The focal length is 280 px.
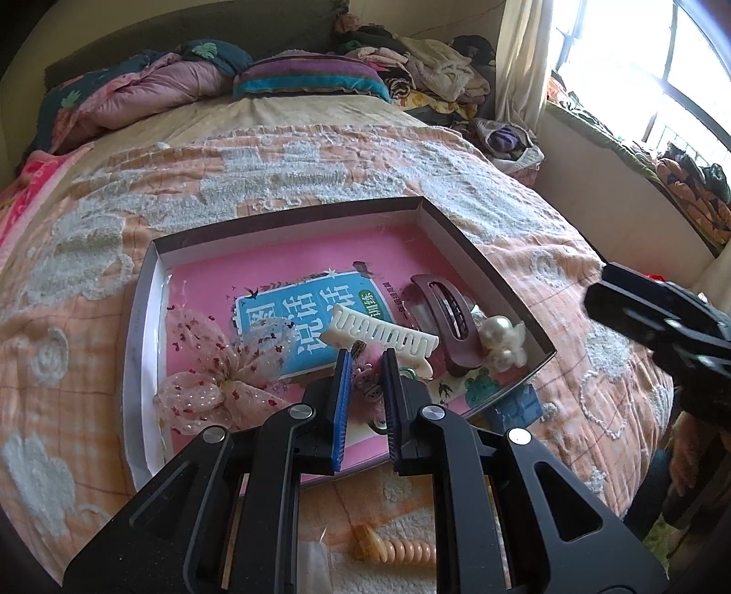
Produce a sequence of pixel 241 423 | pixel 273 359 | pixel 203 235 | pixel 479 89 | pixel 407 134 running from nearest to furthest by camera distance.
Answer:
1. pixel 241 423
2. pixel 273 359
3. pixel 203 235
4. pixel 407 134
5. pixel 479 89

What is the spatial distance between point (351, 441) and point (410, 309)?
112 millimetres

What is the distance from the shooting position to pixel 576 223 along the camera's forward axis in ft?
4.253

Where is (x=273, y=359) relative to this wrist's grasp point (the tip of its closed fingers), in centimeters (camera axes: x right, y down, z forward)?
(-5.8, 0.9, 3.9)

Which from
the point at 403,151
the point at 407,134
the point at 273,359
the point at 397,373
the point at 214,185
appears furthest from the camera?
the point at 407,134

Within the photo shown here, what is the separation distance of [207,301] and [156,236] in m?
0.134

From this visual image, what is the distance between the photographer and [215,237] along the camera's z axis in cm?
24.1

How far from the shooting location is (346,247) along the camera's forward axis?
28.3 cm

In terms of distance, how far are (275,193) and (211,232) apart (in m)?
0.131

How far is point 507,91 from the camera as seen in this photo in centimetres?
122.5

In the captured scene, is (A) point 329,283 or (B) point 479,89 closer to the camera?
(A) point 329,283

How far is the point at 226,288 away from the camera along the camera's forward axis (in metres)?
0.229

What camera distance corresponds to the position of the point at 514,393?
17.2 cm

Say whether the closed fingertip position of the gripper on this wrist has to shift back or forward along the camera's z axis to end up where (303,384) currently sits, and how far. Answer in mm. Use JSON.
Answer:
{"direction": "forward", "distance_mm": 52}

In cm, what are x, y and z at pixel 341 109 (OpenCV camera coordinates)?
(-6.9, -54.7, 72.2)

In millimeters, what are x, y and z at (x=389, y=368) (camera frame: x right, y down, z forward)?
(9, 29, 104)

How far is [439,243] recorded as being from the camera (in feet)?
0.980

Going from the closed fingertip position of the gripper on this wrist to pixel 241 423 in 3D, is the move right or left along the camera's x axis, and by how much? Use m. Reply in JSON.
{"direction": "left", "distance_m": 0.070}

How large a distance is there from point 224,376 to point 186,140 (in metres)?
0.591

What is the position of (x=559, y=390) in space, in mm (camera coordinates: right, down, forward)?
(180, 92, 203)

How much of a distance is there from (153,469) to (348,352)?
0.146m

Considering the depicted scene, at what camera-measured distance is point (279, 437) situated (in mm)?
67

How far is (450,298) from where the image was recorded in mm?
219

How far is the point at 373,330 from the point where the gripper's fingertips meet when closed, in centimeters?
4.8

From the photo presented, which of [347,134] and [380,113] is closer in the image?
[347,134]

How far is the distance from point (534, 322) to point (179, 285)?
0.316 meters
